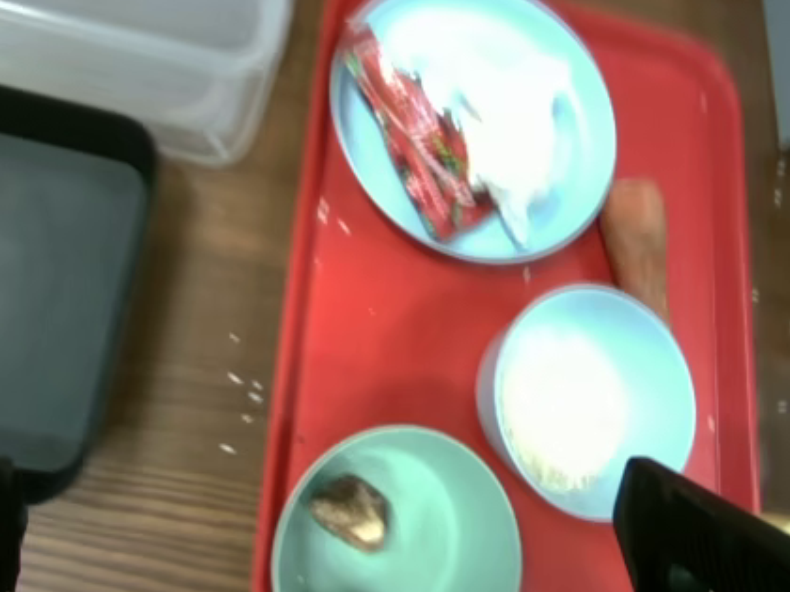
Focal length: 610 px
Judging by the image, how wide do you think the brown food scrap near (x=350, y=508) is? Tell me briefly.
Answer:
Best guess: 1.5 inches.
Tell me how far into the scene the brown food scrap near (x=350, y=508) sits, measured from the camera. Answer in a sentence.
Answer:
I'd say 11.3 inches.
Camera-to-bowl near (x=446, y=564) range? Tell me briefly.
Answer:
Close to 12.6 inches.
